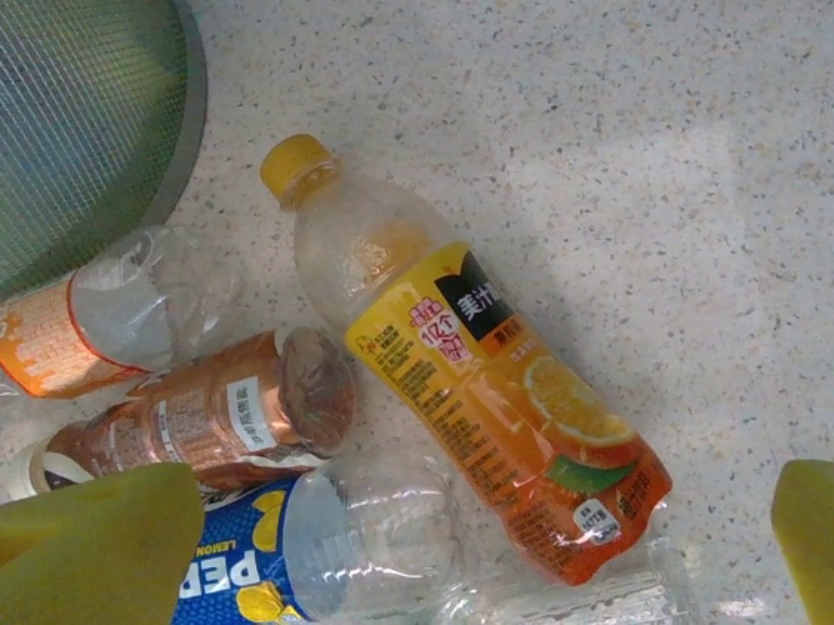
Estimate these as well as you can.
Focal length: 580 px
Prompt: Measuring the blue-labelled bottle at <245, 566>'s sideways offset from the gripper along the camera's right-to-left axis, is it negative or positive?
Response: Positive

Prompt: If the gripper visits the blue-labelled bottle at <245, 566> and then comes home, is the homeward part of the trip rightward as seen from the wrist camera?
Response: Yes

